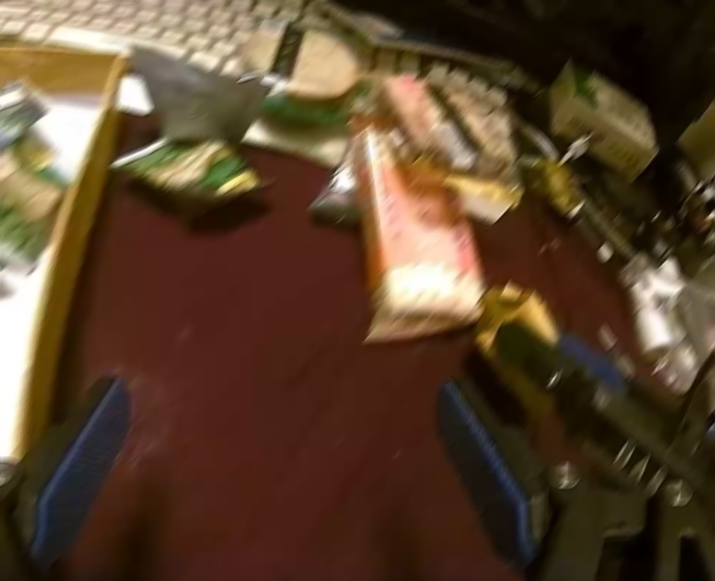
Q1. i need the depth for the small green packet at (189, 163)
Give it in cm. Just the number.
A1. 19.6

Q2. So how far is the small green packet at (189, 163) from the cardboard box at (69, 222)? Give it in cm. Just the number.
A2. 7.1

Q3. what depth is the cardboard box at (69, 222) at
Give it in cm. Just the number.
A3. 14.3

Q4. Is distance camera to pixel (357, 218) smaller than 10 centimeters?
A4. no

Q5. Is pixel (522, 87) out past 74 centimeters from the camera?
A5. no

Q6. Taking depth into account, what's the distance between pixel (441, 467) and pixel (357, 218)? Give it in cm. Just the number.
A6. 13.3

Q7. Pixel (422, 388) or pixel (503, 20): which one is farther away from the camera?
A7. pixel (503, 20)

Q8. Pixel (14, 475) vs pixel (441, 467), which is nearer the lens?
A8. pixel (14, 475)

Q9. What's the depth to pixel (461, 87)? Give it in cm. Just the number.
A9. 31.5

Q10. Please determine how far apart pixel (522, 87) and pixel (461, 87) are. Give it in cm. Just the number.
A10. 10.5

